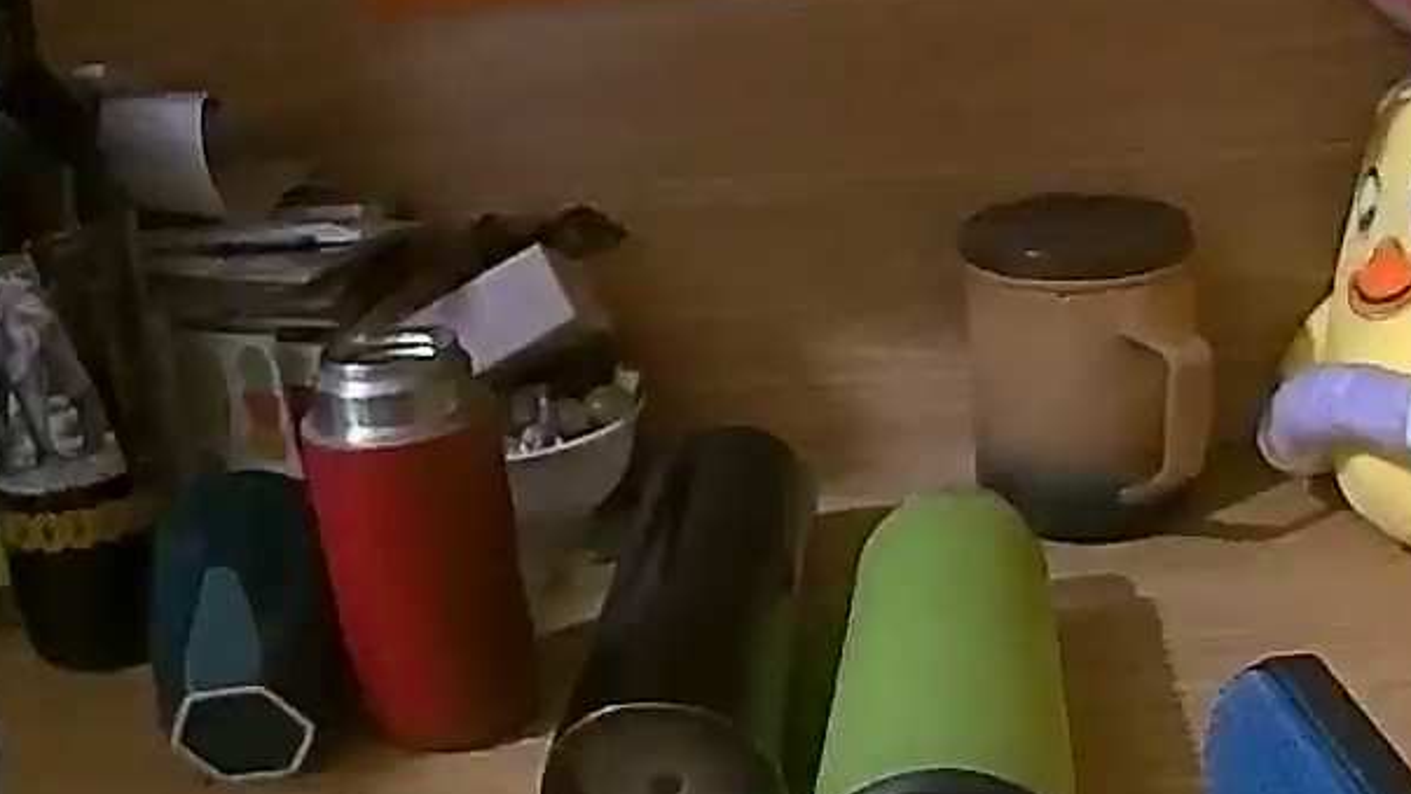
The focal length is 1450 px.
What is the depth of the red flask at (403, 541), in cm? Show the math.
Real span ≈ 5.9 cm
Edge pixels: (322, 556), (513, 523)
Span in the image = √((513 − 322)² + (556 − 523)²) = 194 px
Depth = focal length × real span ÷ span in the image = 1450 × 5.9 ÷ 194 = 44.1 cm
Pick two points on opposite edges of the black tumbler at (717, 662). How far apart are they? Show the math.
Real span ≈ 5.5 cm
Edge pixels: (589, 656), (792, 666)
Span in the image = √((792 − 589)² + (666 − 656)²) = 203 px
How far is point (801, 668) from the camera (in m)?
0.460
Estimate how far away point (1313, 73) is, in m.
0.535
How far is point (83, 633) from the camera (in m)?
0.503
